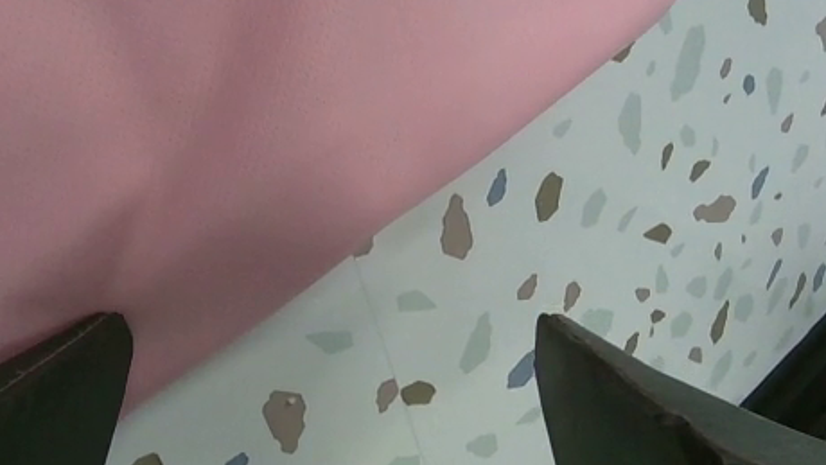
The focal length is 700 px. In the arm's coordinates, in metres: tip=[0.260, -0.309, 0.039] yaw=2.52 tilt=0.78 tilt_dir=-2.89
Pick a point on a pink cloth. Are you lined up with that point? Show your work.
Pink cloth: pixel (142, 45)
Going straight down, the gripper lands at: (278, 291)
Error right in the picture ≈ -0.029 m
Error up in the picture ≈ 0.058 m
Picture right, in the arm's axes = (cos(yaw), sin(yaw)) = (cos(2.52), sin(2.52)) = (-0.813, 0.582)
Picture up, in the arm's axes = (-sin(yaw), cos(yaw)) = (-0.582, -0.813)
Move = error right · picture right + error up · picture up = -0.029 · (-0.813, 0.582) + 0.058 · (-0.582, -0.813) = (-0.010, -0.064) m
New position = tip + move = (0.260, -0.309) + (-0.010, -0.064) = (0.250, -0.373) m
Length of the move = √((-0.010)² + (-0.064)²) = 0.065 m
Lined up (within 0.02 m)? 0.065 ≥ 0.02, so no
